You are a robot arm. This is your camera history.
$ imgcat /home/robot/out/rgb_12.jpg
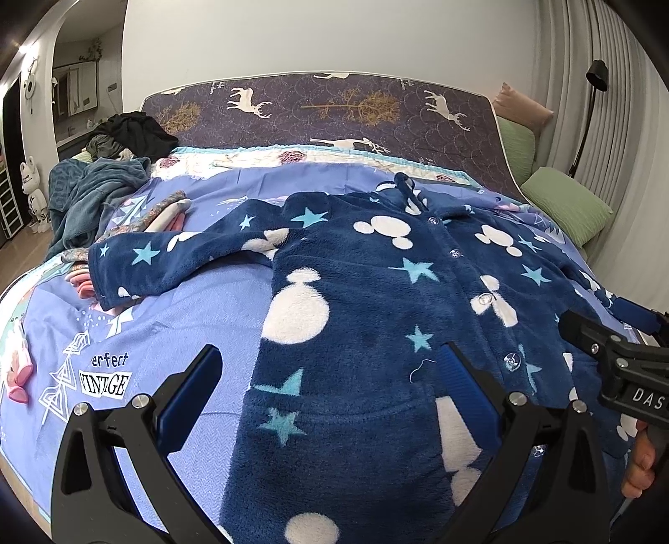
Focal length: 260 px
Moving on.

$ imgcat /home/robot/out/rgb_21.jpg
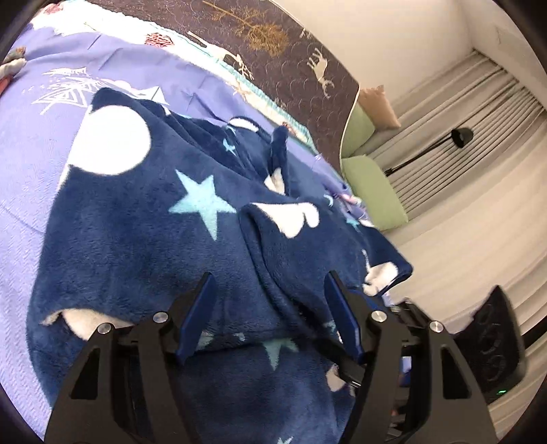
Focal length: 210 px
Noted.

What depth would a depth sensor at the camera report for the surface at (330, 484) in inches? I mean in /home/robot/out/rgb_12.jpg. 4.3
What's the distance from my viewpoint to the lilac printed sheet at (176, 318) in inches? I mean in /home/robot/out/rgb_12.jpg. 9.5
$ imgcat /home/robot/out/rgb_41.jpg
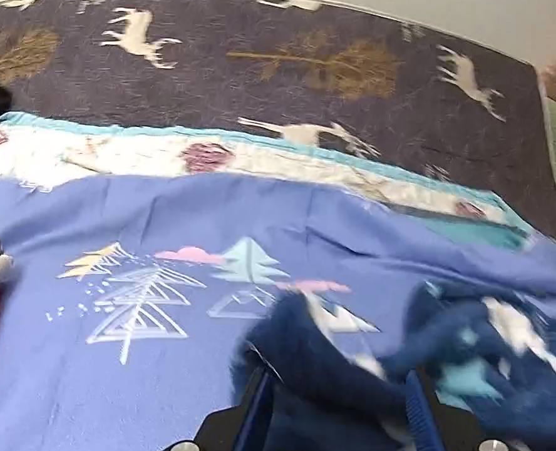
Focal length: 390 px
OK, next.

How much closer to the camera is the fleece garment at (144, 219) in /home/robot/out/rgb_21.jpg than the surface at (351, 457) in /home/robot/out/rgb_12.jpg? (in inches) 0.9
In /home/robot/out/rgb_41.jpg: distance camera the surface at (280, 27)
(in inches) 39.0
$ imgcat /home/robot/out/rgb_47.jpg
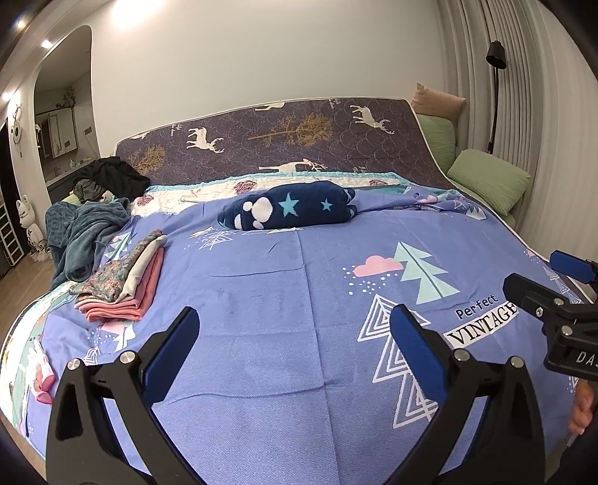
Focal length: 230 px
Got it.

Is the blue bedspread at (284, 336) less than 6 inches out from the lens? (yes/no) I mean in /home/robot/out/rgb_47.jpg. no
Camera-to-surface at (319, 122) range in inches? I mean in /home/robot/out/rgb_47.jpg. 45.9
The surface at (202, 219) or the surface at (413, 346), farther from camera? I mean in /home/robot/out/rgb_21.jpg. surface at (202, 219)
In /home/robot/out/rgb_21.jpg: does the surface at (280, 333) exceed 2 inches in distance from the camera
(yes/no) yes
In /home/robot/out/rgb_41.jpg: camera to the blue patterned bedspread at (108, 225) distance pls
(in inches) 20.9
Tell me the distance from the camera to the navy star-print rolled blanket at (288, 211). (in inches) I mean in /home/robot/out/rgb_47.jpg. 22.2
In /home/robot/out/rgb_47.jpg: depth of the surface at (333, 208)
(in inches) 20.8
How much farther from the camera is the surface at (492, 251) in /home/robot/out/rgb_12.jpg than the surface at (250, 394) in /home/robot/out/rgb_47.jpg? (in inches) 5.4
